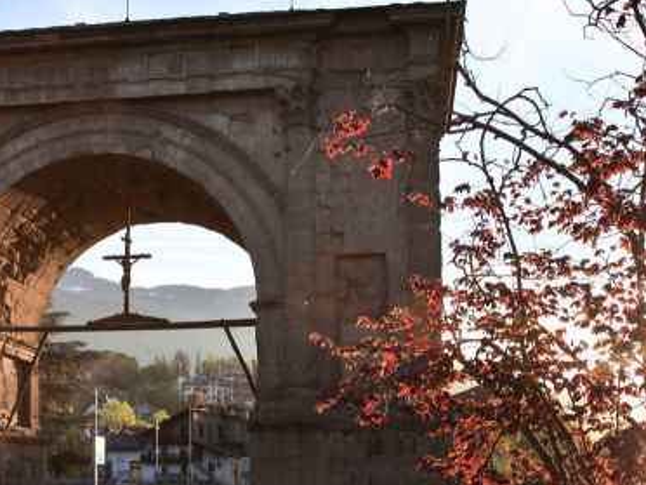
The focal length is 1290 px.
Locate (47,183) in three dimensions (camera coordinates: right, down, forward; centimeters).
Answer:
(-444, -95, 2064)

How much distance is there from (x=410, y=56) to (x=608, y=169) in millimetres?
12380

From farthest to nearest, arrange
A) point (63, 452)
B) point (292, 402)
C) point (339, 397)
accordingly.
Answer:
point (63, 452) → point (292, 402) → point (339, 397)

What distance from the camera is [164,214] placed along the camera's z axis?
2296 centimetres

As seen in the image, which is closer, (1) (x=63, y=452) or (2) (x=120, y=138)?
(2) (x=120, y=138)

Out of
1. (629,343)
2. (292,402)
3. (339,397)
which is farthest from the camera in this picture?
(292,402)

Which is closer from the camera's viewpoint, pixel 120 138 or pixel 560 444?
pixel 560 444

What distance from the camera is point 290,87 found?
61.9 ft

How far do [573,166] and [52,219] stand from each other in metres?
16.6

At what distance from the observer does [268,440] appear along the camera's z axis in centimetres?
1803

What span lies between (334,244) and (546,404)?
12.4 meters

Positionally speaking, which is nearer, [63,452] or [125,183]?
[125,183]

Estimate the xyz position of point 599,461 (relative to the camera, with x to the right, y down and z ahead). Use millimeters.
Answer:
(1555, 1231, 7304)

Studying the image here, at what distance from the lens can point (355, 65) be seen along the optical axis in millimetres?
19183

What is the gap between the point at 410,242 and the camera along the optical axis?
18652 mm

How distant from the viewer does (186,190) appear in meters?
21.0

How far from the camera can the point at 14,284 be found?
885 inches

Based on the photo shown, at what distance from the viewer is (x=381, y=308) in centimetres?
1865

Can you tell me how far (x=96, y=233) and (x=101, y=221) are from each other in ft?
1.80

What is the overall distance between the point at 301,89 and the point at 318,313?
3.28 metres

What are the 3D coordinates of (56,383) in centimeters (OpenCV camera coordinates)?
(-1114, 587, 5329)

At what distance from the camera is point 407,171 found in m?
18.9

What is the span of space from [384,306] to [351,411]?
161 centimetres
